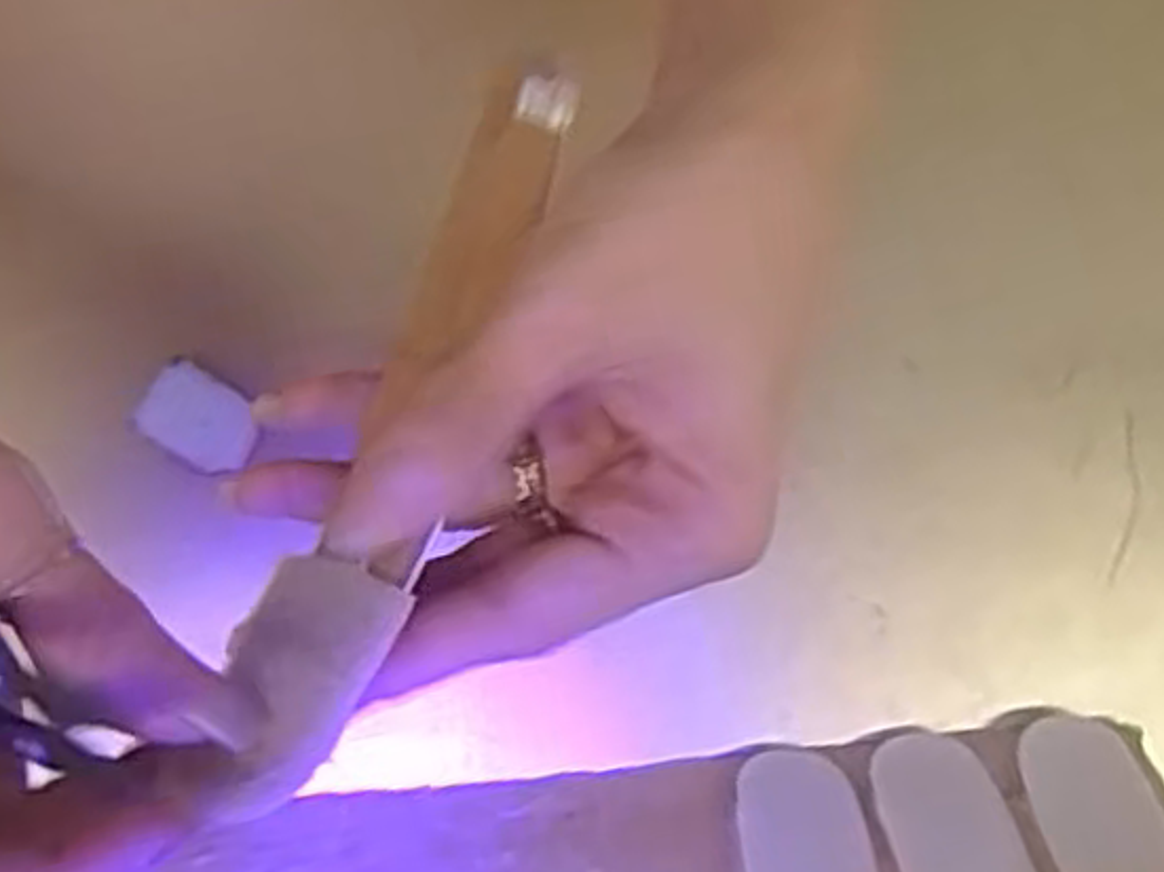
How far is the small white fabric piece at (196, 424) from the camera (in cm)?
38.9
